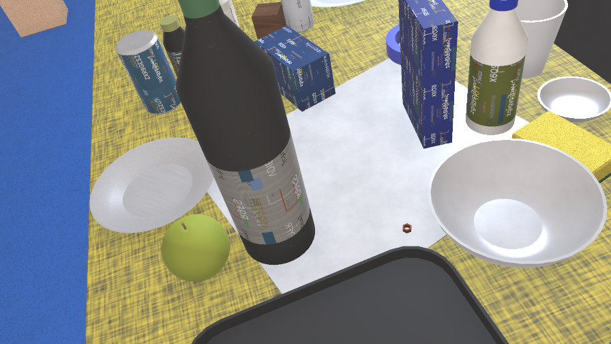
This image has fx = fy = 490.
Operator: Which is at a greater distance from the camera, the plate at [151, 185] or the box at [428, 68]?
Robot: The plate.
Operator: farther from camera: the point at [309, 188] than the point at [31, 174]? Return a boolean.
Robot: False
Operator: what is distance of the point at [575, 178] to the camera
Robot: Roughly 530 millimeters.
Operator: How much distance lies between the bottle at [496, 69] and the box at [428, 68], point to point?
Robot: Roughly 84 millimeters.
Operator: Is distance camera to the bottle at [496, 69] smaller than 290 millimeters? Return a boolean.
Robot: False
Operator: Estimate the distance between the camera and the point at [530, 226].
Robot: Roughly 538 millimeters.
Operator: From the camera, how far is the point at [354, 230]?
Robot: Roughly 581 millimeters.
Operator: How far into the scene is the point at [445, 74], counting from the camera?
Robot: Roughly 574 millimeters.
